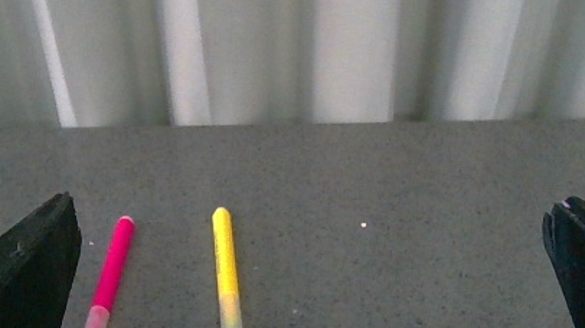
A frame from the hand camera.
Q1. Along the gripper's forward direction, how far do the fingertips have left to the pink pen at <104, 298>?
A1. Roughly 21.7 cm.

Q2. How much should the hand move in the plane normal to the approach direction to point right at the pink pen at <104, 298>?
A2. Move 12.4 cm to the left and 28.5 cm down.

